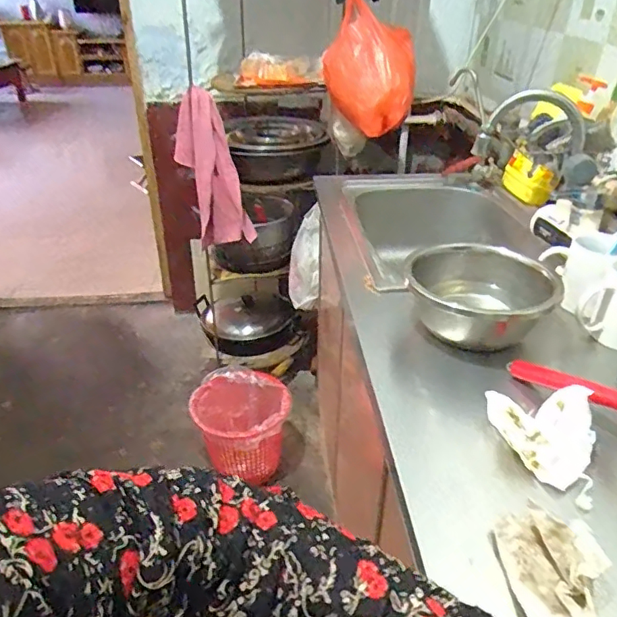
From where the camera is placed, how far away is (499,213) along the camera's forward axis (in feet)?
4.131

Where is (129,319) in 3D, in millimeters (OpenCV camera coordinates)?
(-711, 44, 2127)

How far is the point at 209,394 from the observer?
1.452m

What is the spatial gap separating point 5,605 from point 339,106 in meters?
1.367

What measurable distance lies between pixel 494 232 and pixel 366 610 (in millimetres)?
1156

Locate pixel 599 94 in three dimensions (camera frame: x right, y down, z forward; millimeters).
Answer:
(559, -411, 1028)

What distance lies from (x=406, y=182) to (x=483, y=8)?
0.850 m

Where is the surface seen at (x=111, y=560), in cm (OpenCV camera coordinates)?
(-8.7, 11.1, 23.5)

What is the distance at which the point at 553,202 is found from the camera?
89.1 centimetres

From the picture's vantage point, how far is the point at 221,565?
0.840ft

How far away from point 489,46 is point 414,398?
137.3 centimetres

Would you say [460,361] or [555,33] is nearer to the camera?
[460,361]

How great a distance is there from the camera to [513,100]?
85.3 centimetres

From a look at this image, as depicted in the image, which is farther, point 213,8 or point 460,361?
point 213,8

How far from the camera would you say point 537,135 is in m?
0.891

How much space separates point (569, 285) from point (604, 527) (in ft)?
1.191

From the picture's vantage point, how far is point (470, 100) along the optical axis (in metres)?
1.762

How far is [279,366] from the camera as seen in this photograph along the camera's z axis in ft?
5.714

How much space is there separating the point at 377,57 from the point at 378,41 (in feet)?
0.137

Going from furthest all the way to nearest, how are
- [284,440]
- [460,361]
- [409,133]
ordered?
1. [409,133]
2. [284,440]
3. [460,361]

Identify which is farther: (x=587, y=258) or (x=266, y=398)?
(x=266, y=398)

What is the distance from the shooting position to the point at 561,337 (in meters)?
0.705

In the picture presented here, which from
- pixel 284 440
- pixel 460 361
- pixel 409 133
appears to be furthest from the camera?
pixel 409 133
